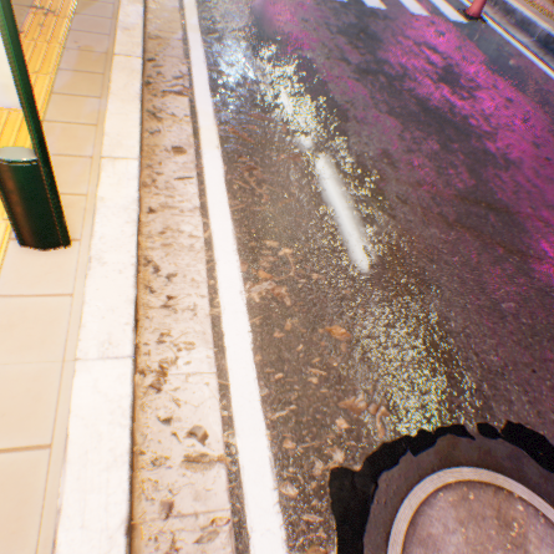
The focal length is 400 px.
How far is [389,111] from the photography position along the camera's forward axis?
4141 millimetres

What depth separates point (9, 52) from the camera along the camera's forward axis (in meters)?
1.24

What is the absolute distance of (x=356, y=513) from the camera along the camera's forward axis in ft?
5.62

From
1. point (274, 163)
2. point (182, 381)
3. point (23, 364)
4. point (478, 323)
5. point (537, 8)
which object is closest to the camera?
point (23, 364)

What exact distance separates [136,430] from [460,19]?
8.02 meters

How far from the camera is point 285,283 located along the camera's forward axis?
2415mm

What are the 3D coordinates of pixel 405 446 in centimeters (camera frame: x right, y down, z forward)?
(62, 82, 195)

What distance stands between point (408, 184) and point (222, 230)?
173cm

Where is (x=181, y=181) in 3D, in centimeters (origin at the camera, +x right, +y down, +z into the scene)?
(-67, -67, 275)

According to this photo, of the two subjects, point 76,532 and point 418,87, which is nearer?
point 76,532

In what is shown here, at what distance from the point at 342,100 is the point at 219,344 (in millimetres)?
3093

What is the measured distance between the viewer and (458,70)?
531cm

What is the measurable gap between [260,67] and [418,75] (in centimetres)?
206

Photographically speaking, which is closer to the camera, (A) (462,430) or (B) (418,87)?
(A) (462,430)

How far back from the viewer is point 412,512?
1.77 meters

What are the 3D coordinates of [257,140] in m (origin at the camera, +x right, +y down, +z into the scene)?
(-0.17, -1.13, 3.29)

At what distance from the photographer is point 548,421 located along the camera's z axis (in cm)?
224

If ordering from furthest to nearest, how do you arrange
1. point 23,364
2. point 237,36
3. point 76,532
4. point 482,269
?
1. point 237,36
2. point 482,269
3. point 23,364
4. point 76,532

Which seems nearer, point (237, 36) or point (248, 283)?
point (248, 283)

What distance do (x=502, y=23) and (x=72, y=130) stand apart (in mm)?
7840

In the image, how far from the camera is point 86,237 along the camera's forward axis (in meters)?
2.02

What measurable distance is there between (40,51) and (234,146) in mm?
1655

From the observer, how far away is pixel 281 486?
5.61 feet
